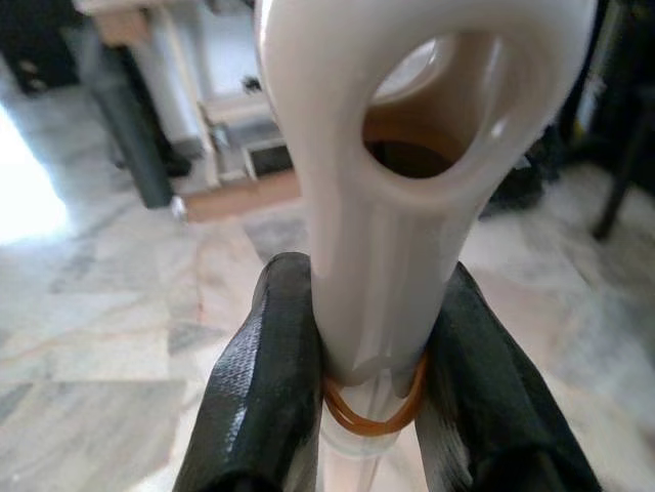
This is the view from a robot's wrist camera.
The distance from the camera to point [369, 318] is 6.1 cm.
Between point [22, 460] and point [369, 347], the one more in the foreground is point [369, 347].
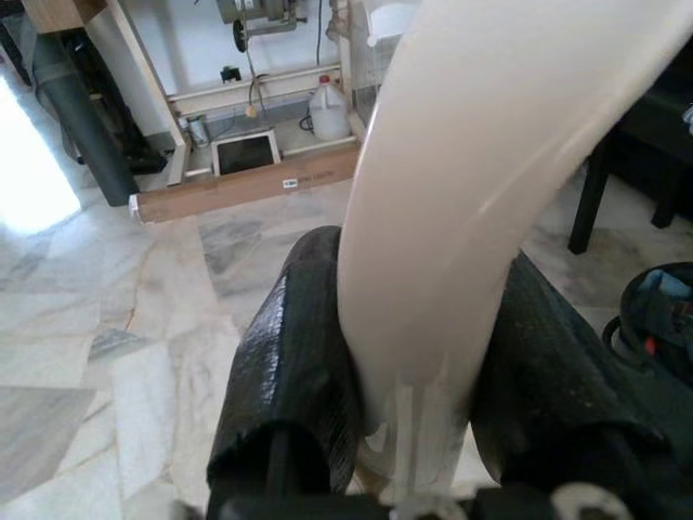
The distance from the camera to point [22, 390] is 100.8 cm.
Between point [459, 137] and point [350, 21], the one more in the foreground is point [459, 137].
